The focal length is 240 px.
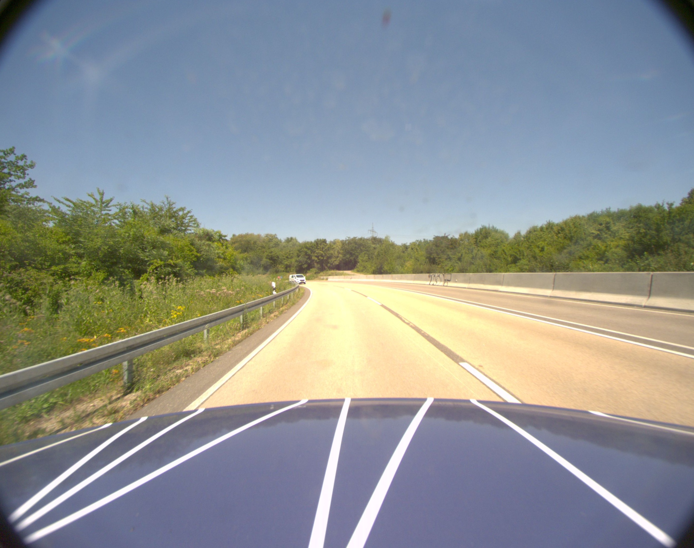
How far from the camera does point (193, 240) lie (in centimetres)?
1971

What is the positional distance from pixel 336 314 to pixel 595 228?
48307 millimetres

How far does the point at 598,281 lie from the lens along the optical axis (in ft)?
31.3

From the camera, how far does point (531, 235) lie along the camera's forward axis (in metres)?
40.9

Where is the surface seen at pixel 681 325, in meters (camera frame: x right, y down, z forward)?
(8.37, 1.22, 6.12)

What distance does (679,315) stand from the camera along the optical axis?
713cm

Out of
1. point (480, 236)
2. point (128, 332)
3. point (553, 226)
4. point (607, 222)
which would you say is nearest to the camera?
point (128, 332)

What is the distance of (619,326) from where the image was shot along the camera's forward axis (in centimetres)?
631

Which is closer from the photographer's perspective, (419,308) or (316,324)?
(316,324)

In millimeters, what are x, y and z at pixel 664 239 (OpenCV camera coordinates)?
(27372, -3240, 21103)

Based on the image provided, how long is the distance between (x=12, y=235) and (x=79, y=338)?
11.6 m

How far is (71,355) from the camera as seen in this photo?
4331mm

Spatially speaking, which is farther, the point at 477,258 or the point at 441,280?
the point at 477,258

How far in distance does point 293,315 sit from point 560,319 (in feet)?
30.1

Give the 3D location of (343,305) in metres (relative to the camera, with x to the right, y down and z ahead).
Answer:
(-0.25, 1.52, 12.89)

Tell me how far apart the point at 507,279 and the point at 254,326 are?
47.1 ft

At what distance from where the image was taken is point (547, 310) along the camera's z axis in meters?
8.92

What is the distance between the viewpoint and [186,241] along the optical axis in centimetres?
1774

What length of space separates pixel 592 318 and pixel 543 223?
47.8 m

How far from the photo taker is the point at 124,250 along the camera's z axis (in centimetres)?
1323

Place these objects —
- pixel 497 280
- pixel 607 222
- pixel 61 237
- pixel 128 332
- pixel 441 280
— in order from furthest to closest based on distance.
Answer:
pixel 607 222 > pixel 441 280 > pixel 497 280 > pixel 61 237 > pixel 128 332

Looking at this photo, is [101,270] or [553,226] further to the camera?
[553,226]

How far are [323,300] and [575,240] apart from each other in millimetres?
35947
